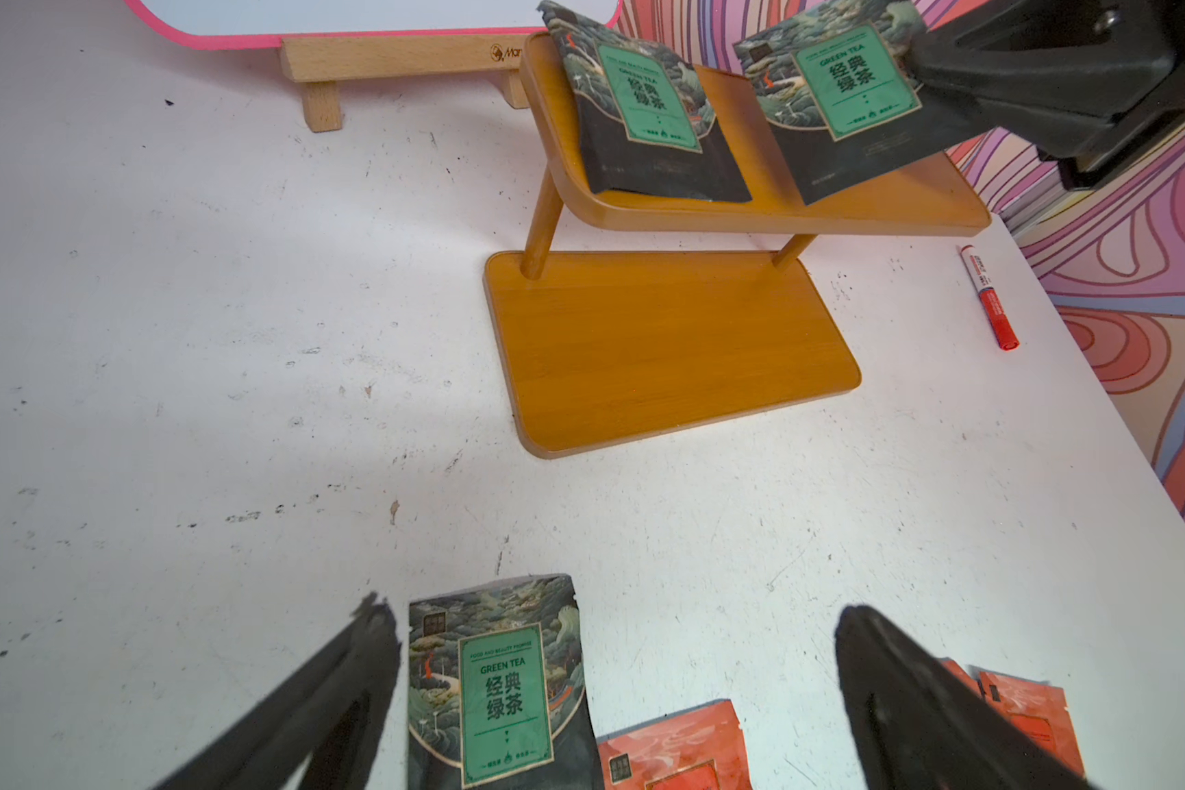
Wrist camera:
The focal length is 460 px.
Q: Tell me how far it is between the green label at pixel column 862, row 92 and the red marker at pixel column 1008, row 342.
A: 18 inches
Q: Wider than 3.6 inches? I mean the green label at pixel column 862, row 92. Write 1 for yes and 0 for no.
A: 0
